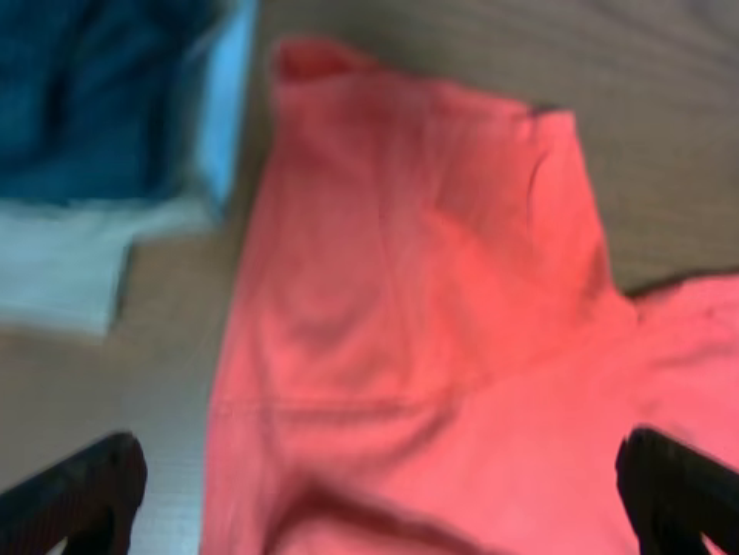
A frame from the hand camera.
[INFO] depth of the point at (530, 236): 274 millimeters
[INFO] 3D dist the point at (330, 279) to the point at (2, 235): 148 millimeters
[INFO] the point at (696, 412) depth from viewpoint: 278 millimeters
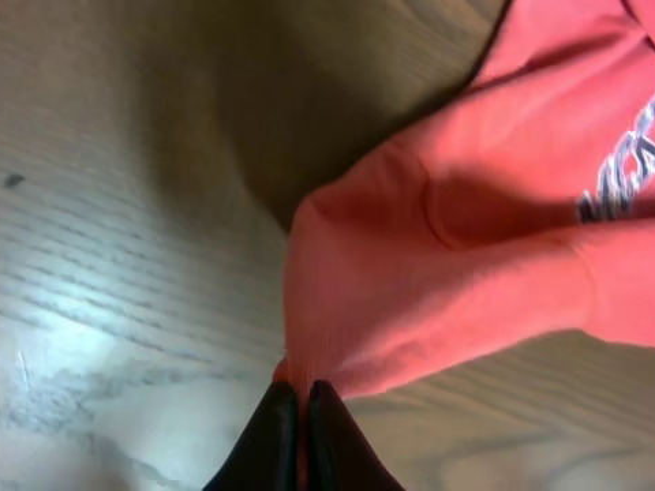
[INFO] depth of the point at (79, 113): 163 millimeters
[INFO] 3D dist the point at (79, 113) to the point at (414, 102): 145 millimeters
[INFO] the point at (414, 102) depth from viewpoint: 213 millimeters
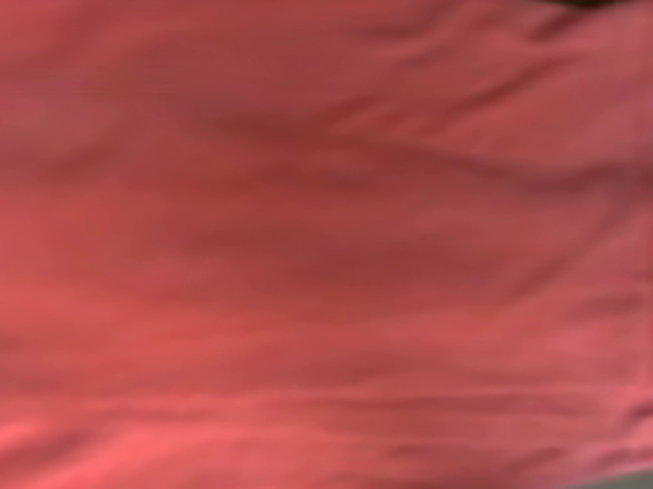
[INFO] depth of the point at (64, 118): 233 millimeters
[INFO] 3D dist the point at (645, 136) to the point at (601, 216): 35 millimeters
[INFO] the point at (384, 179) depth from viewpoint: 266 millimeters
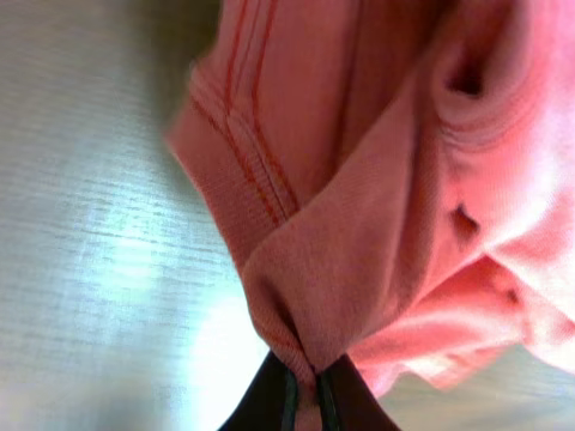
[INFO] depth of the point at (368, 70): 134 millimeters
[INFO] 3D dist the point at (330, 66) to the point at (368, 70): 14 millimeters
[INFO] the point at (367, 44) depth from viewpoint: 132 millimeters
